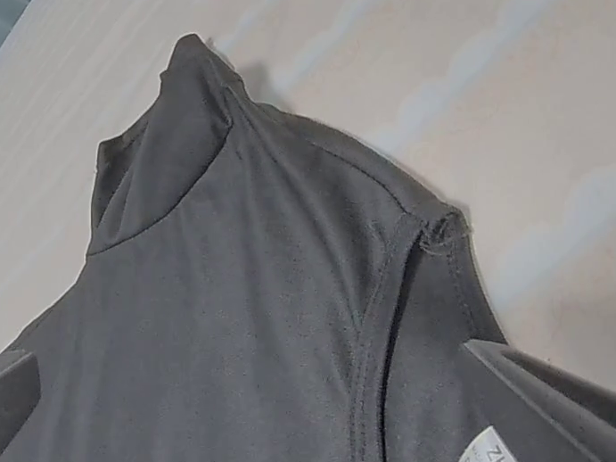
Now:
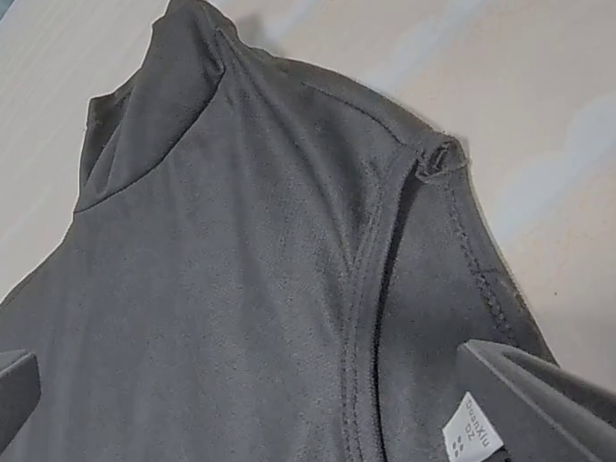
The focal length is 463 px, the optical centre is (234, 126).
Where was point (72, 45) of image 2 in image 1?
[78, 77]
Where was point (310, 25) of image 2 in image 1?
[316, 78]
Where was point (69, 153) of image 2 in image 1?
[79, 191]
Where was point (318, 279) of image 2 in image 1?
[328, 337]
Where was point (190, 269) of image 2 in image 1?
[204, 320]
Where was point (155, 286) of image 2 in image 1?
[170, 334]
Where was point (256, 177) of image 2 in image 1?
[266, 233]
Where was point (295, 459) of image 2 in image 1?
out of view
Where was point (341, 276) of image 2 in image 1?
[350, 335]
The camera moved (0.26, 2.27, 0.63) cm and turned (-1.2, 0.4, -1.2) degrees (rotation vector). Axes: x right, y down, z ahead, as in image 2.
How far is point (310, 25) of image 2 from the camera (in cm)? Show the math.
In image 1: (316, 78)
Lens distortion: small
Without the rotation = (316, 78) rotated by (1.2, -0.4, 1.2) degrees = (314, 70)
Parallax in y = 70 - 25 = 45 px
Pixels from centre = 70 - 126 = -56 px
Depth = (focal length * move down - pixels from centre * move ahead) / parallax = (463 * 2.27 - (-56) * 0.63) / 45 = (1051.01 - (-35.28)) / 45 = 1086.29 / 45 = 24.1 cm
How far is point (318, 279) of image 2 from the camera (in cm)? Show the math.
In image 1: (328, 337)
Lens distortion: too large to triangulate
Depth ~ 16.3 cm
